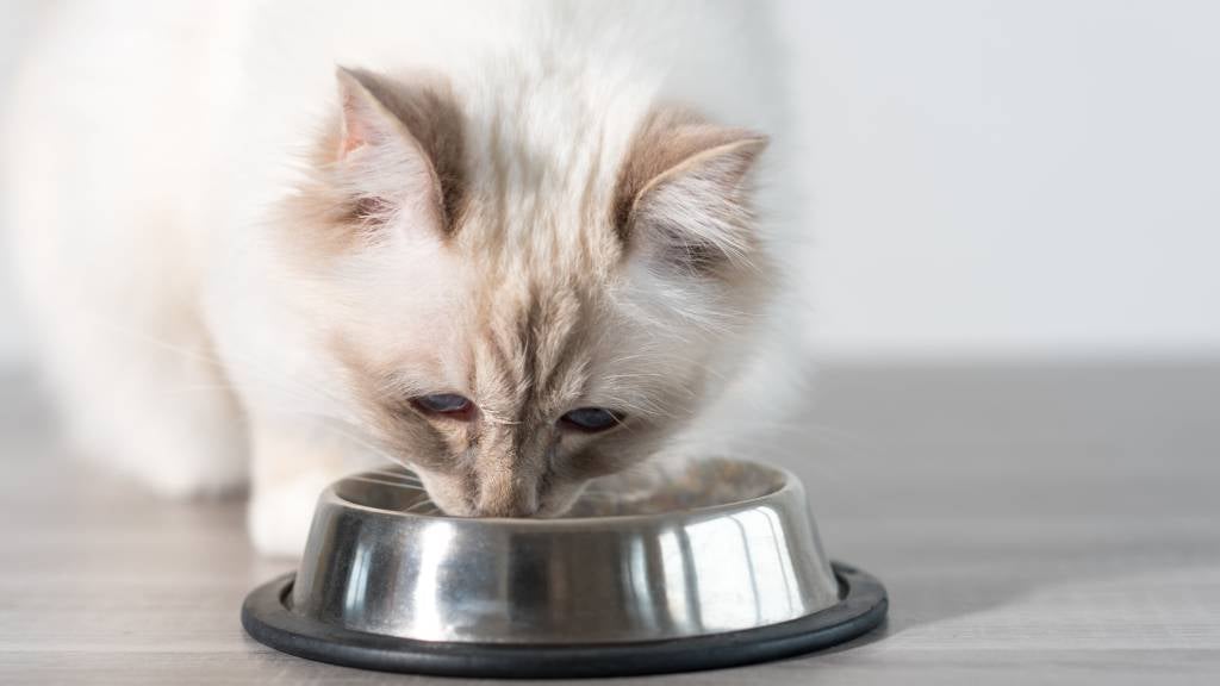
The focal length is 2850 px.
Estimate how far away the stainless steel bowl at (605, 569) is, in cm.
82.7
